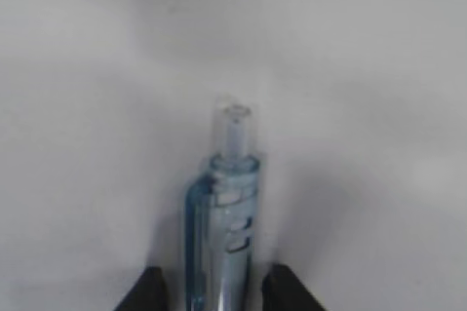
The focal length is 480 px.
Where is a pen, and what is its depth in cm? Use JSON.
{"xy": [220, 199], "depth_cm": 10.1}
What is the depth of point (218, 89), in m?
0.10
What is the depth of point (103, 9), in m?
0.09
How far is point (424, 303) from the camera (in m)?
0.13
